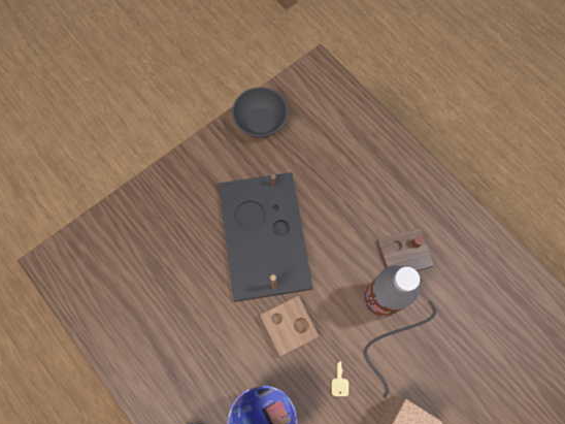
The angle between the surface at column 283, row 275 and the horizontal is 0°.
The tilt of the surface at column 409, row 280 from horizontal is 0°.
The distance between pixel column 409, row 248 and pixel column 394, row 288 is 18.0 cm.
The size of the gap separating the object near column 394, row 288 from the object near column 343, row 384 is 9.0 cm.
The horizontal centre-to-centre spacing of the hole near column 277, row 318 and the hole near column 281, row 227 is 15.2 cm.
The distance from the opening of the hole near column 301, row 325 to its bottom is 1.6 cm.
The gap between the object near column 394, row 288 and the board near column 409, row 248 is 0.8 cm.
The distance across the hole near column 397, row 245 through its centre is 1.7 cm.
